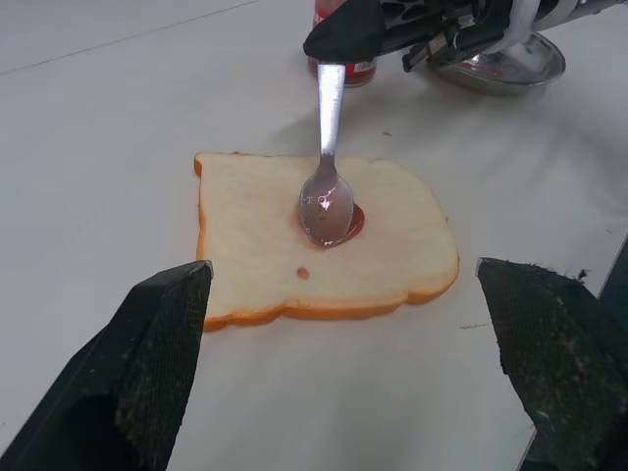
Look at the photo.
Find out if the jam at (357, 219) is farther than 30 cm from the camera No
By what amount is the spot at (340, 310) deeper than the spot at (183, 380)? 10.2 cm
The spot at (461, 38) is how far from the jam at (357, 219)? 13.1 cm
